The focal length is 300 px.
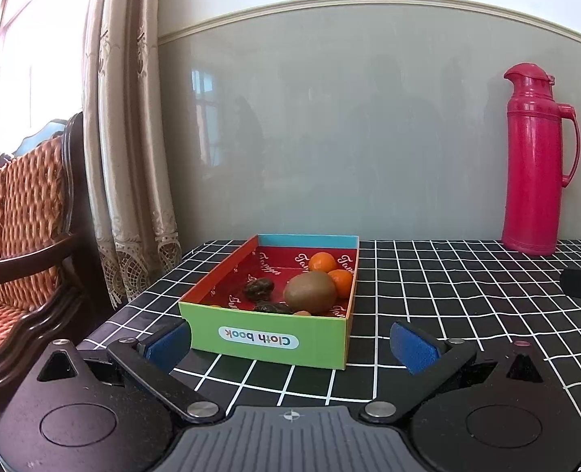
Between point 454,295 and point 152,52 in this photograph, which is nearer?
point 454,295

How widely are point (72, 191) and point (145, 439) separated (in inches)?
32.91

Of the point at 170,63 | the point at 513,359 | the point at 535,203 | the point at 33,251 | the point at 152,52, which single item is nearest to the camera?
the point at 513,359

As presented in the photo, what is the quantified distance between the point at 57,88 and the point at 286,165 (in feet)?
3.52

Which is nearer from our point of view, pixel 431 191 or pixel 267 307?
pixel 267 307

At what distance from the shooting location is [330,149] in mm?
635

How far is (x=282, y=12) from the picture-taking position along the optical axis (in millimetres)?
564

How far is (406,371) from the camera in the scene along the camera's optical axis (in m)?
0.25

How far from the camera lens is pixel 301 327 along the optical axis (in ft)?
0.84

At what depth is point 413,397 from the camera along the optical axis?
0.06 m

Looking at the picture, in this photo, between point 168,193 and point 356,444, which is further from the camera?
point 168,193

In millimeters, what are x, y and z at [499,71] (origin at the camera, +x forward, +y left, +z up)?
(485, -469, 379)

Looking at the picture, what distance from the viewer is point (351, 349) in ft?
0.96

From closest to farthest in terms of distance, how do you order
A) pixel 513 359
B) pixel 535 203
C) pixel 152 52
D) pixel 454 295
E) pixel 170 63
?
pixel 513 359, pixel 454 295, pixel 535 203, pixel 152 52, pixel 170 63

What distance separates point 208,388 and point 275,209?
49.7cm

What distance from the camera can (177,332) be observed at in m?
0.11

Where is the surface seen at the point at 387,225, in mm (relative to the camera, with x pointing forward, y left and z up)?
(647, -215, 25)

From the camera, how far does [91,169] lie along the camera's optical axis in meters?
0.58

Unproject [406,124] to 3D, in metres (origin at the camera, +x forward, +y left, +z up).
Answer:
(0.580, -0.246, 0.238)

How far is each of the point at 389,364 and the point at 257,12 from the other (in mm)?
749

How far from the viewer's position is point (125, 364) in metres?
0.07

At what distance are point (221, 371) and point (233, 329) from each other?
4.6cm

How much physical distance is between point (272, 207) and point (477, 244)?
46.7cm
